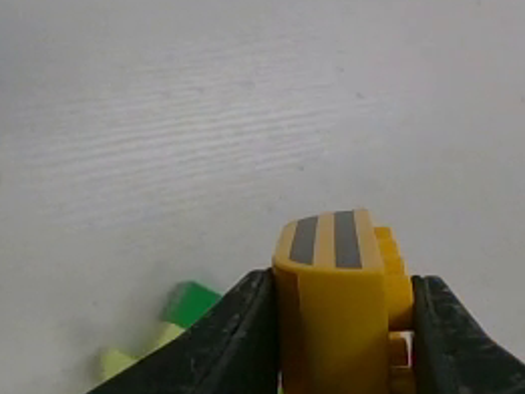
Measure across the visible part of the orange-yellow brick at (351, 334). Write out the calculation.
True size ≈ 1.8 cm
Edges: (281, 341), (409, 330)
Size in the image = √((409 − 281)² + (341 − 330)²) = 128 px
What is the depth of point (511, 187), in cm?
43.3
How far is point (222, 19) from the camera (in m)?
0.37
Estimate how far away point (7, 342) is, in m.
0.32
